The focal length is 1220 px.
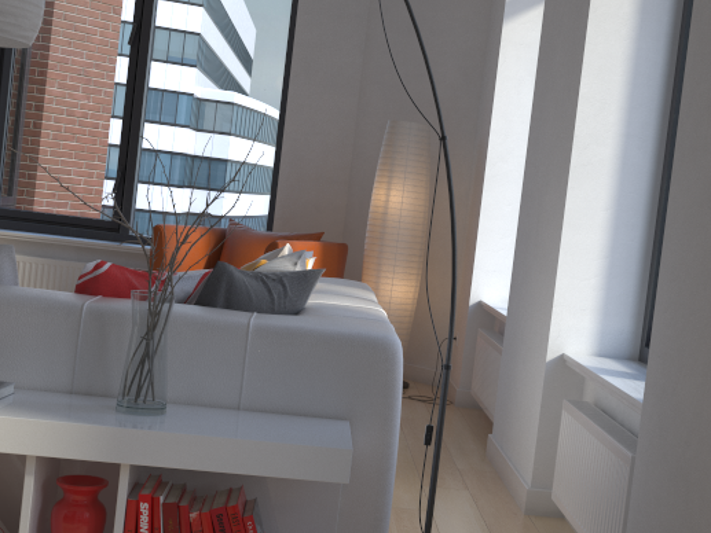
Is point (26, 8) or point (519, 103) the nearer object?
point (26, 8)

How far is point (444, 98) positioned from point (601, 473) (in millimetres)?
4203

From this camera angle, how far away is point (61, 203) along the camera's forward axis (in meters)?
8.37

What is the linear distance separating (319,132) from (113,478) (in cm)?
503

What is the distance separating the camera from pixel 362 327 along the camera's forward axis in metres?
3.24

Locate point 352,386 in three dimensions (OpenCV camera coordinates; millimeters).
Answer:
(-5, 308, 3130)

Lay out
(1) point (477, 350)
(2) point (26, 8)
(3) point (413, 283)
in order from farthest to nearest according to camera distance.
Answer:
1. (3) point (413, 283)
2. (1) point (477, 350)
3. (2) point (26, 8)

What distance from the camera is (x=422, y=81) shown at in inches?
298

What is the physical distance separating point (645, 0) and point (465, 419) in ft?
8.83

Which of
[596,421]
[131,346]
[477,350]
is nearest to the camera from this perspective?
[131,346]

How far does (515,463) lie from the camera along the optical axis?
4.76 m

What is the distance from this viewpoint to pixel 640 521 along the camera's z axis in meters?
2.97

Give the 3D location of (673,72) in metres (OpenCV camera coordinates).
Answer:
(1.15, -0.70, 4.32)

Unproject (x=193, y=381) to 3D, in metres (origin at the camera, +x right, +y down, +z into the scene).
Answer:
(-0.40, 0.29, 3.11)

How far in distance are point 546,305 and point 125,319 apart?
1.87 m

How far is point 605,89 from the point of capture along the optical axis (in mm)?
4319

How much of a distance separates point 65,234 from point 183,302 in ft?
16.2

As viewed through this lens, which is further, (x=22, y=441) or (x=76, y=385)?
(x=76, y=385)

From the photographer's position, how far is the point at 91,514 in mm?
2862

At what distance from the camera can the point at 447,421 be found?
620 cm

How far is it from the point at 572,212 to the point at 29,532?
89.8 inches

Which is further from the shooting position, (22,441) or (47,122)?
(47,122)

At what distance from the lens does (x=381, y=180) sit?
706cm
